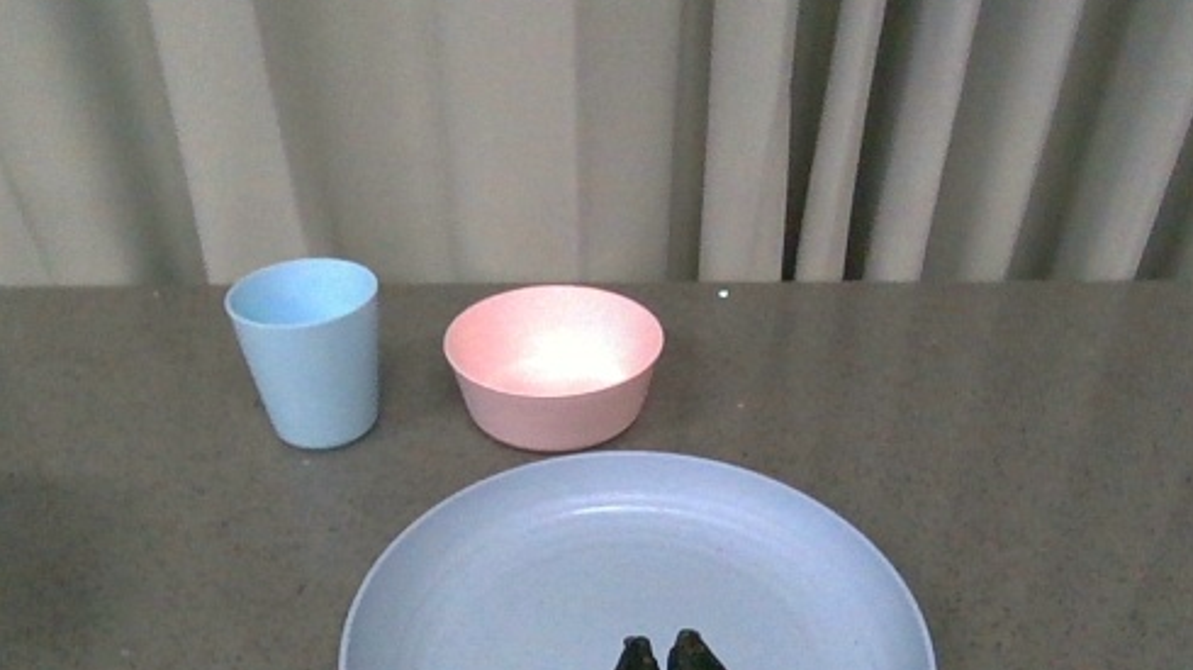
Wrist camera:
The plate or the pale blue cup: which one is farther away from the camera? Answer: Of the plate and the pale blue cup, the one with the larger depth is the pale blue cup.
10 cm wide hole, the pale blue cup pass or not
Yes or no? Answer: yes
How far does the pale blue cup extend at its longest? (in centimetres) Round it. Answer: The longest measurement of the pale blue cup is around 10 cm.
